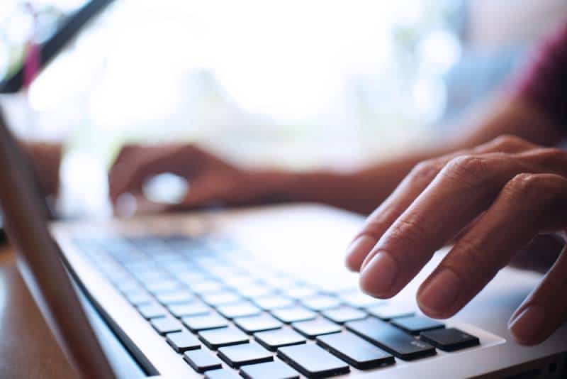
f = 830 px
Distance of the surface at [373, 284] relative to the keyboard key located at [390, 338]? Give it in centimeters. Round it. Roughly 2 centimetres in a straight line.
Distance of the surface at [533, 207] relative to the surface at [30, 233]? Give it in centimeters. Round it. Roughly 15 centimetres in a straight line.
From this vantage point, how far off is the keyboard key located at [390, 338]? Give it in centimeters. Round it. The keyboard key located at [390, 338] sits about 26 centimetres away.
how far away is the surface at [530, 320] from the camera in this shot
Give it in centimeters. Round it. The surface at [530, 320] sits about 24 centimetres away.
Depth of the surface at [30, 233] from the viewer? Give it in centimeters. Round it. Roughly 19 centimetres.
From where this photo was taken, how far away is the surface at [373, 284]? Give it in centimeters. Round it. That's 25 centimetres.
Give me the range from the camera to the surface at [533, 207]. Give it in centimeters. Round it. I'd estimate 26 centimetres.
